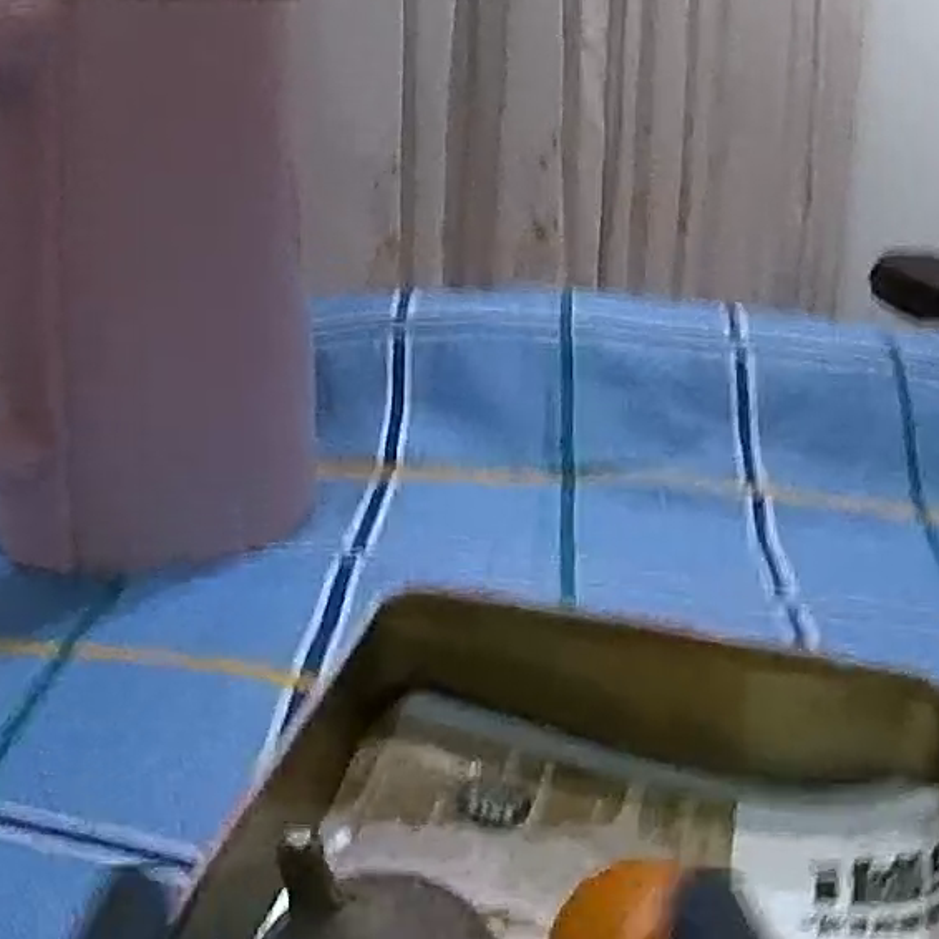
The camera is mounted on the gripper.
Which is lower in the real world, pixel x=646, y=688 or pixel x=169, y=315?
Pixel x=646, y=688.
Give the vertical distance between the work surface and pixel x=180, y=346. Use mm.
79 millimeters.
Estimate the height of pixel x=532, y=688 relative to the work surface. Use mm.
17 millimeters.
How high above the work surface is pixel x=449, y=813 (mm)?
0 millimeters.
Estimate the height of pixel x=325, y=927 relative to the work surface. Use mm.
43 millimeters.
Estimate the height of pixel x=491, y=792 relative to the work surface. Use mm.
0 millimeters.
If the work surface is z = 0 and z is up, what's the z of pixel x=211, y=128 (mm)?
152 millimeters.
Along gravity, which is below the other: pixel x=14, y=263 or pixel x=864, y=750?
Pixel x=864, y=750.
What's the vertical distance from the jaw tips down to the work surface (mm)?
70 millimeters.
